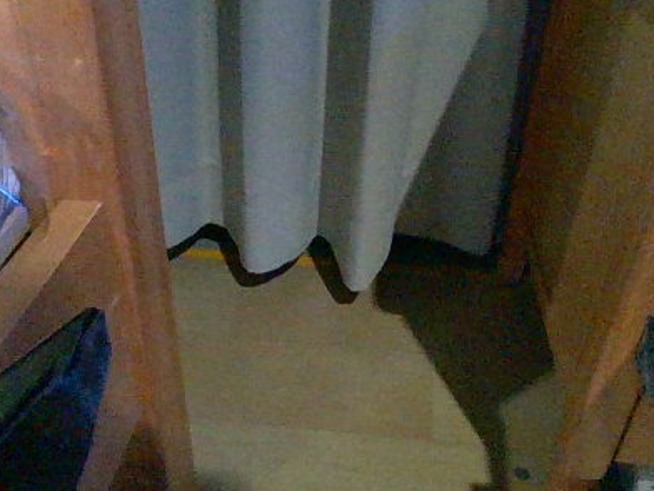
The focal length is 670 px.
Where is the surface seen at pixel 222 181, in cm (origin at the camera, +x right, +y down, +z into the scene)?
(-14.4, -8.9, 91.3)

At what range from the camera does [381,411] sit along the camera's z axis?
77.7 centimetres

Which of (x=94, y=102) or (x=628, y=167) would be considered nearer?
(x=94, y=102)

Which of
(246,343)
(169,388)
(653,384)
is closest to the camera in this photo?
(653,384)

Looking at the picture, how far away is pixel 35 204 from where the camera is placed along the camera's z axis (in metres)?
0.338

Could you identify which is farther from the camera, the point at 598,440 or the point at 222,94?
the point at 222,94

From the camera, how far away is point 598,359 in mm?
521

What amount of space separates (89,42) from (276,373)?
22.88 inches

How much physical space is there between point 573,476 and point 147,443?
369mm

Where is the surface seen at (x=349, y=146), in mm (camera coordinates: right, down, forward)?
(28, -124, 823)

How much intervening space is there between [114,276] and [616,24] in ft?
1.403

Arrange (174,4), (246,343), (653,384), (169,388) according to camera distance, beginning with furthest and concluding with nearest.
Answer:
(246,343) → (174,4) → (169,388) → (653,384)

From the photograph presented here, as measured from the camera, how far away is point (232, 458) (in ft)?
2.337

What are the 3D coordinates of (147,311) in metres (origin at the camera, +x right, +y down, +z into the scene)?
(-0.111, 0.040, 0.414)

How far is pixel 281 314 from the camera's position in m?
0.910

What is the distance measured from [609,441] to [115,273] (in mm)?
427

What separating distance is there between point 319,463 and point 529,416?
0.252 m

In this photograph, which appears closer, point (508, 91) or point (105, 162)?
point (105, 162)

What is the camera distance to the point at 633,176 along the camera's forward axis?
1.543 feet

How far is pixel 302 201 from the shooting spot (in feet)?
2.901

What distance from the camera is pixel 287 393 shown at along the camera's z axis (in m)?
0.791

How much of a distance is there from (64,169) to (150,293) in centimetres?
11.1

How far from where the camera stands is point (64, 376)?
0.281 feet
